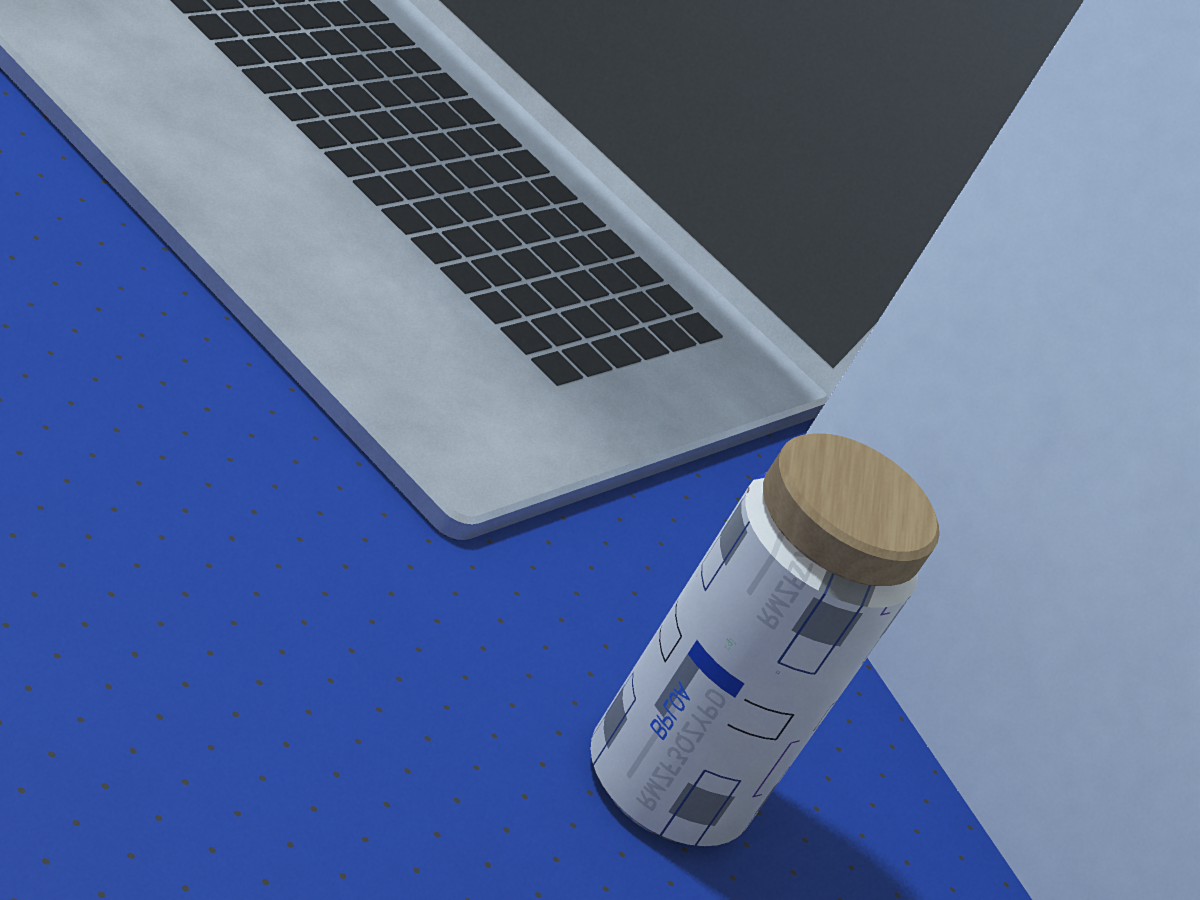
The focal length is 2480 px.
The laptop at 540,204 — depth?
Roughly 42.5 inches from the viewpoint.
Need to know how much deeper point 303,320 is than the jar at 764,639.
I'd say 6.6 inches.
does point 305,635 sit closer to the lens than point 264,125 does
yes
